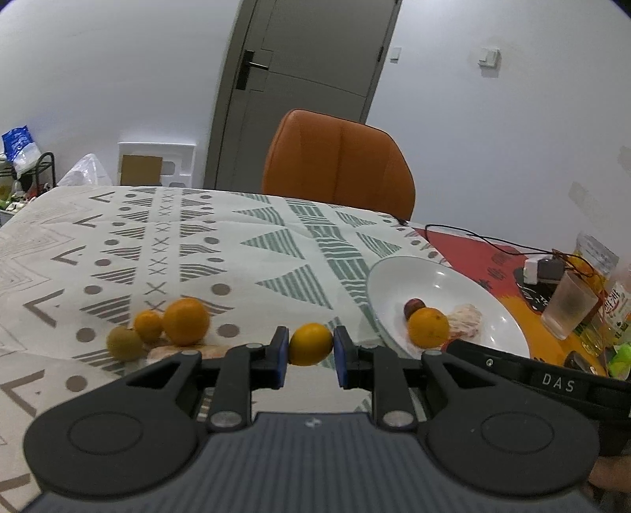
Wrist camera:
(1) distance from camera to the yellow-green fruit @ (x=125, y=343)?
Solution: ~170 mm
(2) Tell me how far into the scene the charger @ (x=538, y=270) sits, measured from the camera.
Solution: ~496 mm
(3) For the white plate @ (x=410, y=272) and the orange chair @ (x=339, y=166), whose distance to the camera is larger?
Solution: the orange chair
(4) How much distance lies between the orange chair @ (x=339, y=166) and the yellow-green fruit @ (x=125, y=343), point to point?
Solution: ~735 mm
